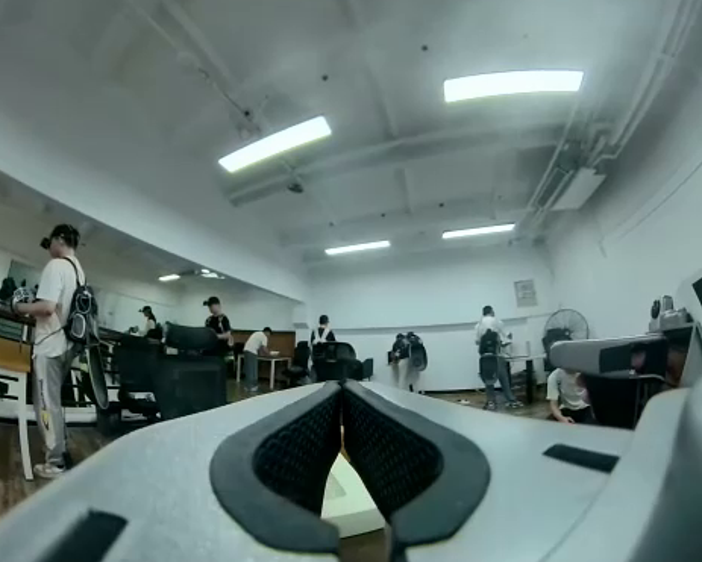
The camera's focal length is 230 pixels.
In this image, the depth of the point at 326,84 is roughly 1.94m.
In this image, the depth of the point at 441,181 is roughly 3.23m.
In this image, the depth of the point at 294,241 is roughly 4.72m.
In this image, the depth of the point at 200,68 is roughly 1.10m.
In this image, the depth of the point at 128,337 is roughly 1.89m.
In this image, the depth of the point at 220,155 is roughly 2.72m.
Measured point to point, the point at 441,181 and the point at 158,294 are 6.48m apart.
